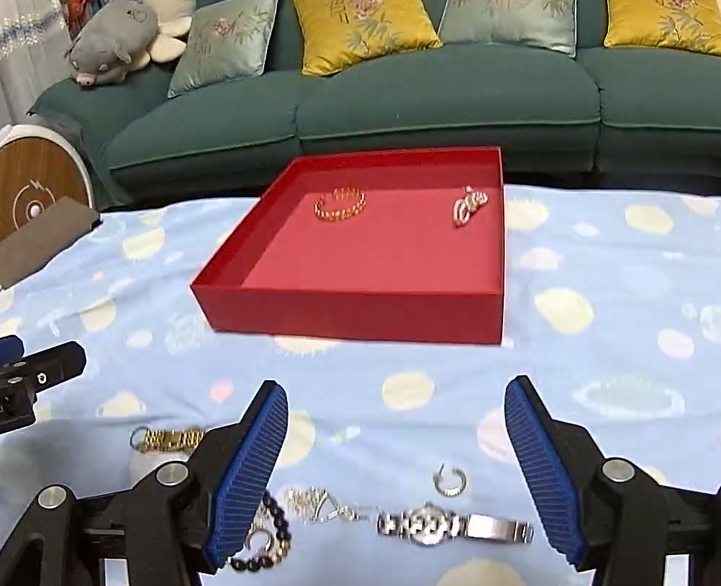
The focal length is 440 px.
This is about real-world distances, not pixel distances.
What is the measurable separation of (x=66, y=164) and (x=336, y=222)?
1.14 meters

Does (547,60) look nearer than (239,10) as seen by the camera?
Yes

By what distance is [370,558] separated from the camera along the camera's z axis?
0.20 metres

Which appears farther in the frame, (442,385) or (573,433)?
(442,385)

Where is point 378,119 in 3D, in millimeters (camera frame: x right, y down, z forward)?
(37, -381, 925)

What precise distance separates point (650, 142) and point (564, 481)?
0.97 metres

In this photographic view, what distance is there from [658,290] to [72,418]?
48.4 centimetres

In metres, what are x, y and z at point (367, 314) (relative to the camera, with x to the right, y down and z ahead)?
(0.005, 0.014, 0.302)

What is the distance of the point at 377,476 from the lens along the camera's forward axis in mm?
238

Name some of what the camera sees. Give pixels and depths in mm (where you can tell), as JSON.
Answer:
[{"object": "silver link watch", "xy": [455, 525], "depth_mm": 204}, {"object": "gold bead bracelet", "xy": [341, 205]}, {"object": "silver chain", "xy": [322, 504]}, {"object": "shallow red cardboard tray", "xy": [350, 299], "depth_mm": 296}]

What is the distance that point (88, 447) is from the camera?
0.28 metres

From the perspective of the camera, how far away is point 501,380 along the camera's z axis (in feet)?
0.89

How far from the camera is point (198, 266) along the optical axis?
435mm

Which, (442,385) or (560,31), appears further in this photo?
(560,31)

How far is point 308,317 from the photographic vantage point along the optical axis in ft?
1.05

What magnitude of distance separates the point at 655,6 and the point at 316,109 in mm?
1008

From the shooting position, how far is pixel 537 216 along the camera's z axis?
401mm

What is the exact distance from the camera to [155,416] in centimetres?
30.0
